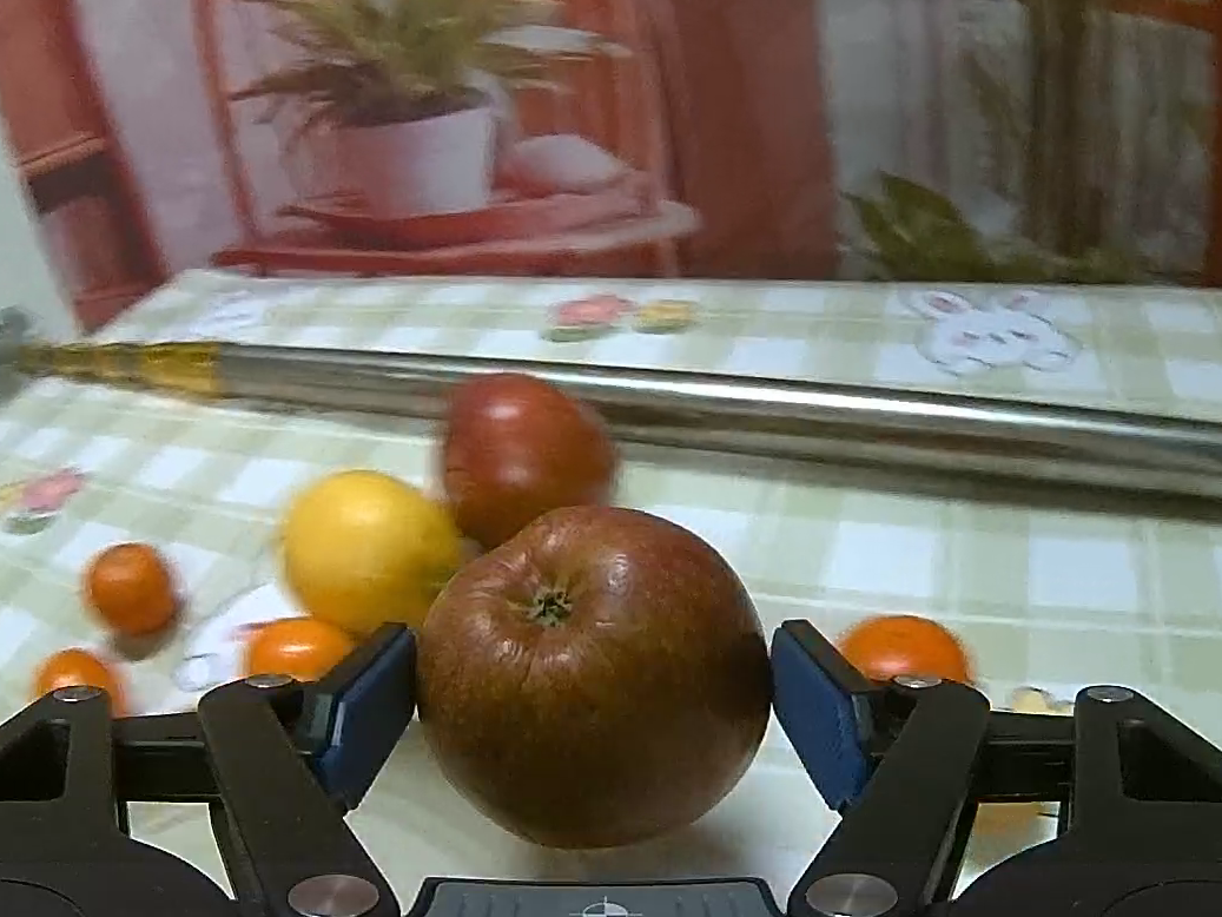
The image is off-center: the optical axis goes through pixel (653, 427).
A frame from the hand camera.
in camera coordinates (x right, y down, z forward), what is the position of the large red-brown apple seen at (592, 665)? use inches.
(0.0, 1.3, 4.8)

